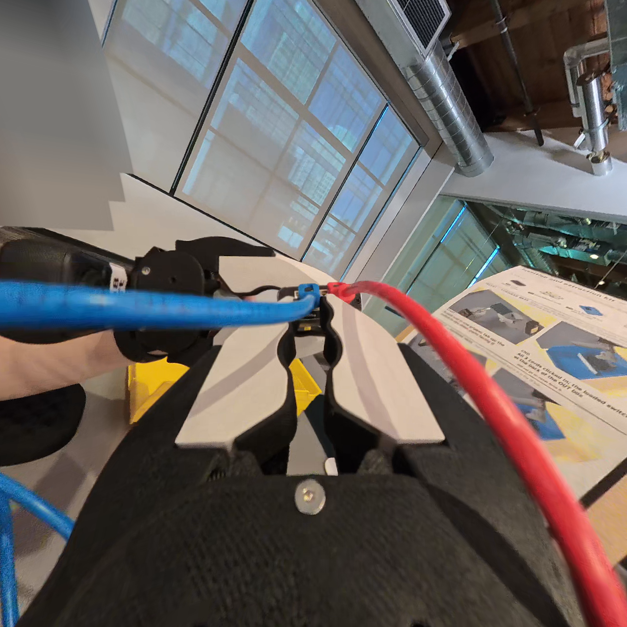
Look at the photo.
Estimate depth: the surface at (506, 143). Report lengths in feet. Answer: 9.4 ft
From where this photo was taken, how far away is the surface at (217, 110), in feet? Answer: 7.7 ft
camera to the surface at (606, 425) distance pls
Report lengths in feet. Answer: 1.0 ft
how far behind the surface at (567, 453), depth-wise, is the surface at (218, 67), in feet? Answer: 6.3 ft
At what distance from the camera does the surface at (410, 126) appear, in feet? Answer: 10.2 ft
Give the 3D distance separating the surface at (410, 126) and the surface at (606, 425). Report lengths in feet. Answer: 12.3 ft
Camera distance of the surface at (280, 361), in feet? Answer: 0.3 ft
